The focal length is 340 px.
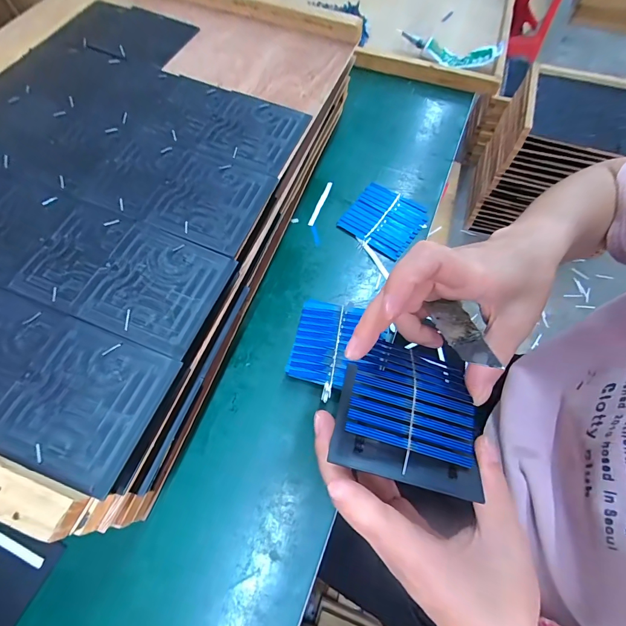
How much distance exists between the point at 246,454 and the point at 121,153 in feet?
0.846

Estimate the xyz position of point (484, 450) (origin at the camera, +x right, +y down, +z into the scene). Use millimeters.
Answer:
(94, 75, 185)

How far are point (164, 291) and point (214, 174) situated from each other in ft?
0.346

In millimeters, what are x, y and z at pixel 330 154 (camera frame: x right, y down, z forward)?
(21, -183, 393)

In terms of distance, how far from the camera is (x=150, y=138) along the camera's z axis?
0.280 meters

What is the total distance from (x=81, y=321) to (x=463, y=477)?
0.238m

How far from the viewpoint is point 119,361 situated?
0.203m

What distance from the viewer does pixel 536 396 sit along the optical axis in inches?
11.98

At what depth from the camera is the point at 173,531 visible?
0.779 ft

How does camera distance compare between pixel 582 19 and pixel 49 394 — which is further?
pixel 582 19

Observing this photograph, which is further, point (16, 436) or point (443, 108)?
point (443, 108)

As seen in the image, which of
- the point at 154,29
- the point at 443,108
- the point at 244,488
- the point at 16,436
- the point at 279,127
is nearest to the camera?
the point at 16,436

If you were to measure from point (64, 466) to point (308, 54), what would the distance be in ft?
1.294

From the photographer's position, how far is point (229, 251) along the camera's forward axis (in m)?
0.242

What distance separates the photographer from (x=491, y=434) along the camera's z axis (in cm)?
31.7

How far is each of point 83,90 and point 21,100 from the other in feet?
0.164

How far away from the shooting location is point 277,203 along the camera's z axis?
0.974ft

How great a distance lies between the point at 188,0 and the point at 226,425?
1.458ft

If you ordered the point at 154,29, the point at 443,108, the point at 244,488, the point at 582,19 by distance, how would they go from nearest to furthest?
the point at 244,488 < the point at 154,29 < the point at 443,108 < the point at 582,19

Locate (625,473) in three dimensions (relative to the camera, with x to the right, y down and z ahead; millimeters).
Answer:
(190, 98, 206)

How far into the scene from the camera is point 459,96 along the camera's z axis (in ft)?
1.502

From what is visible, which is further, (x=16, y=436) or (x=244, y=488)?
(x=244, y=488)

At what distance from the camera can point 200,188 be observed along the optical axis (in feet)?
0.854
